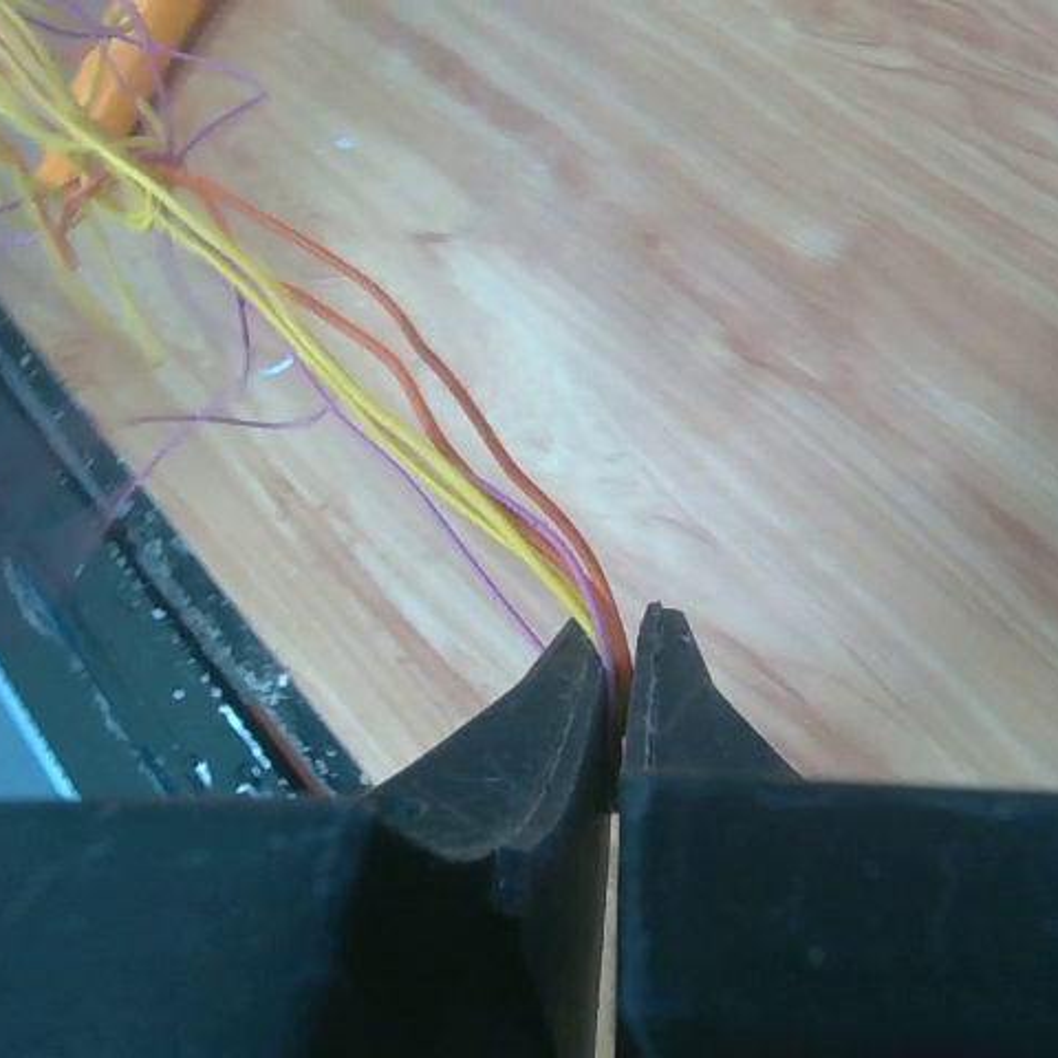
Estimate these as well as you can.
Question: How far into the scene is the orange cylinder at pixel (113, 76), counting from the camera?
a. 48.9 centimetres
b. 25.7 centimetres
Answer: a.

